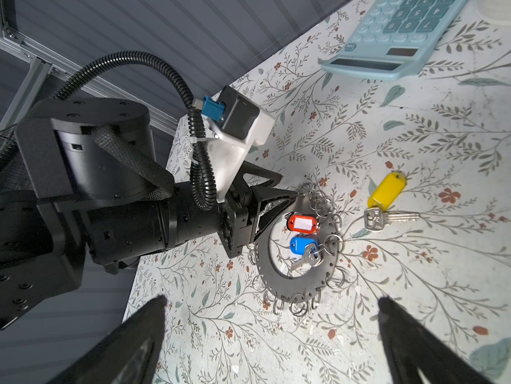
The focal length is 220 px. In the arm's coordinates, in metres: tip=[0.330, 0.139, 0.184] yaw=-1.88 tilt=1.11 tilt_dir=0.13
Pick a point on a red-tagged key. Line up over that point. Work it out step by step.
Red-tagged key: pixel (303, 224)
Going straight down, the gripper lands at: (386, 306)
Offset right in the image: about -0.076 m
Offset up in the image: about 0.090 m
Image right, in the arm's axes = (cos(yaw), sin(yaw)) = (cos(-1.88), sin(-1.88)) = (-0.304, -0.953)
Image up, in the arm's axes = (-sin(yaw), cos(yaw)) = (0.953, -0.304)
Move = offset right * image right + offset up * image up = -0.076 * (-0.304, -0.953) + 0.090 * (0.953, -0.304) = (0.109, 0.045) m
Target = tip + move = (0.330, 0.139) + (0.109, 0.045) = (0.439, 0.184) m
Distance to move = sqrt(0.109^2 + 0.045^2) = 0.118 m
Already lined up (within 0.02 m)? 0.118 >= 0.02, so no
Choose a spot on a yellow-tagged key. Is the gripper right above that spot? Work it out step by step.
Yellow-tagged key: pixel (392, 184)
Going straight down, the gripper lands at: (386, 306)
Offset right in the image: about 0.035 m
Offset up in the image: about 0.111 m
Image right, in the arm's axes = (cos(yaw), sin(yaw)) = (cos(-1.88), sin(-1.88)) = (-0.304, -0.953)
Image up, in the arm's axes = (-sin(yaw), cos(yaw)) = (0.953, -0.304)
Move = offset right * image right + offset up * image up = 0.035 * (-0.304, -0.953) + 0.111 * (0.953, -0.304) = (0.095, -0.067) m
Target = tip + move = (0.330, 0.139) + (0.095, -0.067) = (0.425, 0.072) m
Distance to move = sqrt(0.095^2 + (-0.067)^2) = 0.116 m
Lined up (within 0.02 m)? 0.116 >= 0.02, so no
